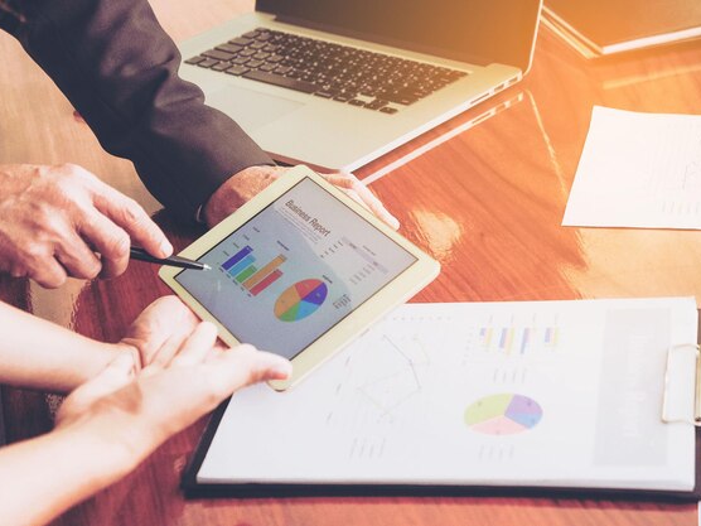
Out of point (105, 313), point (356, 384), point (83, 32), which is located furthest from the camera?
point (83, 32)

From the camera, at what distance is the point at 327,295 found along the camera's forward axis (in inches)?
28.1

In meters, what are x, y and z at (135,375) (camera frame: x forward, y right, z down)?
(0.71, -0.17, 0.09)

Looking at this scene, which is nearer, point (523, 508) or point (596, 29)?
point (523, 508)

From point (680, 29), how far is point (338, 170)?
499 mm

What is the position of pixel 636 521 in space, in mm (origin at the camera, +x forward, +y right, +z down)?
(548, 179, 162)

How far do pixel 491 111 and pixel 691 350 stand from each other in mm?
495

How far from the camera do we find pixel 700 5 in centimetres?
110

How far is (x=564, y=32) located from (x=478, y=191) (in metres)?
0.40

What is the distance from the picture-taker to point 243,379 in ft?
2.01

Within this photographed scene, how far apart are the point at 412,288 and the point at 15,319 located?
34cm

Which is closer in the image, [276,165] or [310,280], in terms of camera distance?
[310,280]

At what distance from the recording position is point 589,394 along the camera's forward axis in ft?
2.02

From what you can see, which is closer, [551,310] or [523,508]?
[523,508]

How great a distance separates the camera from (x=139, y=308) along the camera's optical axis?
2.70ft

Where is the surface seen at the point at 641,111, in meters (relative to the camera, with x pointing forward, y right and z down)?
(1.00, 0.33, -0.17)

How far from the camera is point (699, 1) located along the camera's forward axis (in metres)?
1.10

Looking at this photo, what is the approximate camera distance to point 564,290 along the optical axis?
0.75 metres

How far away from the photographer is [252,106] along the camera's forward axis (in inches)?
43.4

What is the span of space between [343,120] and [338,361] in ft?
1.36

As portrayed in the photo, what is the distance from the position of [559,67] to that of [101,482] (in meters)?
0.81

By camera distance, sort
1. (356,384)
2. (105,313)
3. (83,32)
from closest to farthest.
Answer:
(356,384) → (105,313) → (83,32)

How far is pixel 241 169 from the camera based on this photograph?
36.2 inches
